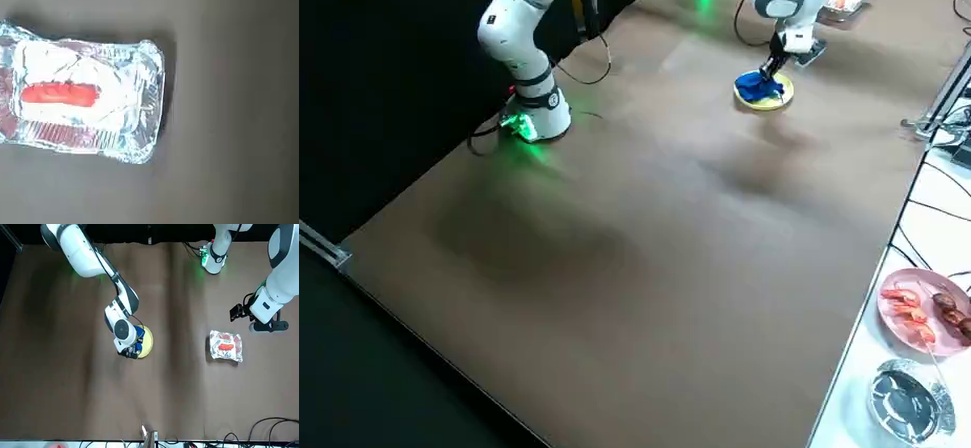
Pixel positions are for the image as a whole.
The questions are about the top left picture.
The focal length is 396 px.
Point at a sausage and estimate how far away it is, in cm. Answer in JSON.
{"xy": [58, 93], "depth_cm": 51.6}
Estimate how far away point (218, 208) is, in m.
0.570
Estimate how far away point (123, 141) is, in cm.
52.2
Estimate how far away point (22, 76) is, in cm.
52.2
